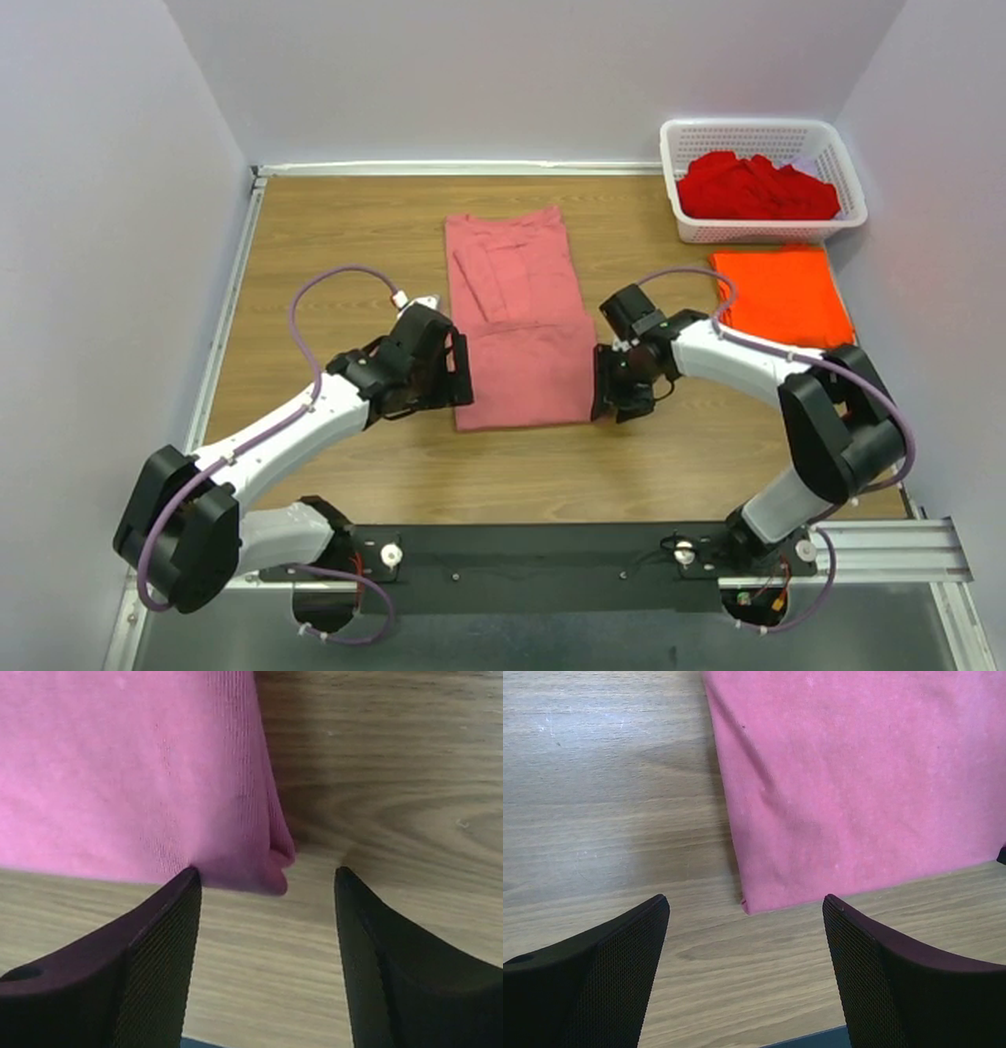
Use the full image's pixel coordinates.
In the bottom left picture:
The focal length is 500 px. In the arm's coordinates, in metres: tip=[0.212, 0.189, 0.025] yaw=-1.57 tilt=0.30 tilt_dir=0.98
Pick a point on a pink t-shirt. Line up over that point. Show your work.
Pink t-shirt: pixel (54, 686)
Going straight down, the gripper lands at: (266, 880)
Error right in the image ~ -0.048 m
Error up in the image ~ 0.060 m
Image right, in the arm's axes = (cos(yaw), sin(yaw)) = (cos(-1.57), sin(-1.57)) = (0.001, -1.000)
Image up, in the arm's axes = (-sin(yaw), cos(yaw)) = (1.000, 0.001)
Move = error right * image right + error up * image up = -0.048 * (0.001, -1.000) + 0.060 * (1.000, 0.001) = (0.060, 0.048) m
Target = tip + move = (0.212, 0.189) + (0.060, 0.048) = (0.272, 0.237) m
Length of the move = sqrt(0.060**2 + 0.048**2) = 0.077 m
Lined up before the move (within 0.02 m)? 0.077 >= 0.02, so no
